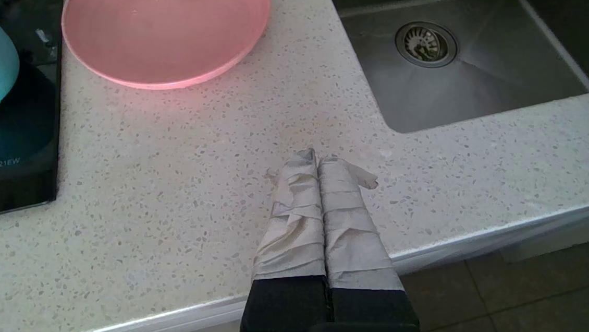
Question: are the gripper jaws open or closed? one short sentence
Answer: The gripper is closed.

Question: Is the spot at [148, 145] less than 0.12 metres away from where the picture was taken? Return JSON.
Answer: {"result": false}

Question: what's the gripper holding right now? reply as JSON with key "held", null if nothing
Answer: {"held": null}

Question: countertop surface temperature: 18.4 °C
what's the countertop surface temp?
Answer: 18.4 °C

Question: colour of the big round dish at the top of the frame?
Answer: pink

